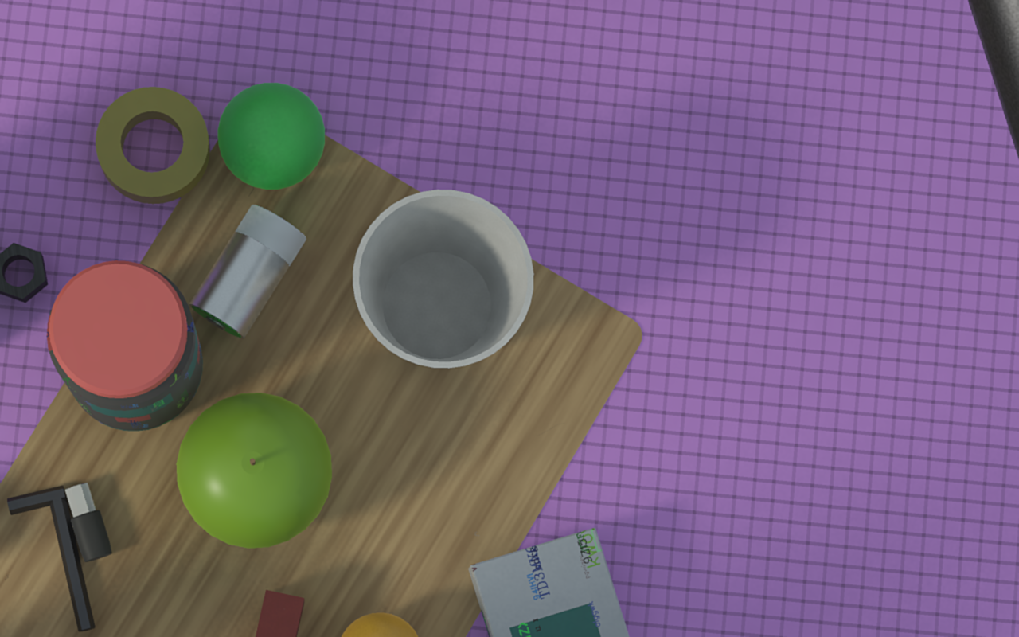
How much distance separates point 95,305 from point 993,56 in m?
0.64

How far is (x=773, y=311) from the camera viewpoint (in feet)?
5.01

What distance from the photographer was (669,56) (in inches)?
60.81

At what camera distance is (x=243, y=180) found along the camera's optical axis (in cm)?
149.1

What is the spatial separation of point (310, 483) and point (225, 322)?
0.10 m

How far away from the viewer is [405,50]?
5.040ft

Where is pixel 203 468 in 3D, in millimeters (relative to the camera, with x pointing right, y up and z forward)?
(-150, -73, 1431)

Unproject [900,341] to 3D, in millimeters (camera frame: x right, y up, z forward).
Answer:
(204, -12, 1529)

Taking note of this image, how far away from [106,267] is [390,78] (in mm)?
227

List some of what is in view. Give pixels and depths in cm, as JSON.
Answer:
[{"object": "hex key", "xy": [65, 546], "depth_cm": 147.7}, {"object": "battery", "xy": [247, 271], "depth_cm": 147.9}]

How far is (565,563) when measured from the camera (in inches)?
57.89

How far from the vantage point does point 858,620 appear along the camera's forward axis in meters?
1.50

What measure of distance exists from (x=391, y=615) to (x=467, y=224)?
0.20 meters

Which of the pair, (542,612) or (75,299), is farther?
(542,612)

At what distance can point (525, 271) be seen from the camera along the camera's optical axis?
1436 mm

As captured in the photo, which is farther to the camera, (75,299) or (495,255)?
(495,255)

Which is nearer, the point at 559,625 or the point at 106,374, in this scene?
the point at 106,374

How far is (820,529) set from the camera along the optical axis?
1.51 m
